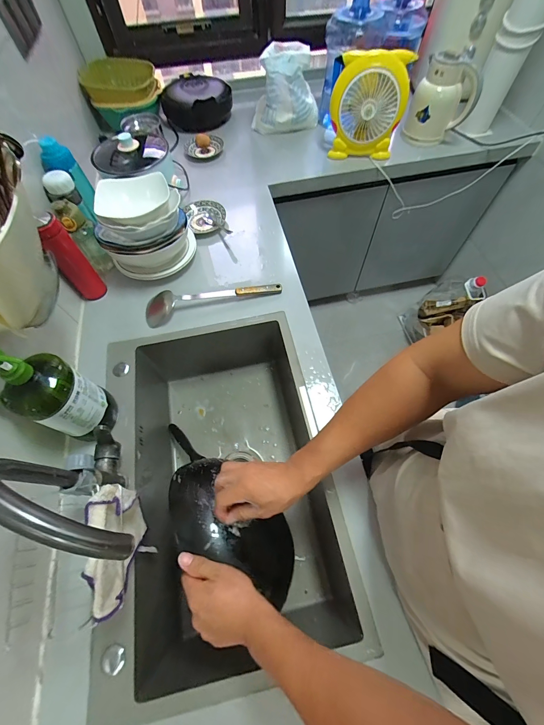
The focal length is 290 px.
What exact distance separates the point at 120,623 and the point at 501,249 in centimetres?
204.0

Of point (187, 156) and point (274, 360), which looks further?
point (187, 156)

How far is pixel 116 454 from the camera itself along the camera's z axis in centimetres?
55.3

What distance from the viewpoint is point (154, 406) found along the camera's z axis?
843 millimetres

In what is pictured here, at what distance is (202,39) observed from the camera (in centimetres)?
140.0

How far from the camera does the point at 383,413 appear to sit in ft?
1.277

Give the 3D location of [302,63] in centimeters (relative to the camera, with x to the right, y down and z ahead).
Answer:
(11.2, -111.0, 107.7)

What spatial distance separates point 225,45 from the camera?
4.764 feet

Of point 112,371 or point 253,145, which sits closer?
point 112,371

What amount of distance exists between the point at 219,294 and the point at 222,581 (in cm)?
61.0

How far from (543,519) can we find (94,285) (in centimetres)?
94.6

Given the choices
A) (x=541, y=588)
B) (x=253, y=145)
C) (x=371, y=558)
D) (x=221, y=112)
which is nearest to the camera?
(x=541, y=588)

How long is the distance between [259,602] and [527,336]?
42.8cm

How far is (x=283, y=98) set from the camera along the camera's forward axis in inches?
43.94

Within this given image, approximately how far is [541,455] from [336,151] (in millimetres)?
1202

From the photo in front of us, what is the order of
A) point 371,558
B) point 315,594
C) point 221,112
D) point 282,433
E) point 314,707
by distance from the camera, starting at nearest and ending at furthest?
point 314,707
point 371,558
point 315,594
point 282,433
point 221,112

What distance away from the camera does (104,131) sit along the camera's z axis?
1233 millimetres

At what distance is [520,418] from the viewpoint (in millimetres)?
237

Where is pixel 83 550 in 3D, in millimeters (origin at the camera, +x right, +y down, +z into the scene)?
(-170, 170, 262)

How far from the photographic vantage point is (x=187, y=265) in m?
0.863

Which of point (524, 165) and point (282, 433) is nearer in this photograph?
point (282, 433)

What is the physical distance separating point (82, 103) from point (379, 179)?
119.3 cm

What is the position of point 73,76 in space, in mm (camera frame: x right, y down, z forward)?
(-748, -1080, 1096)
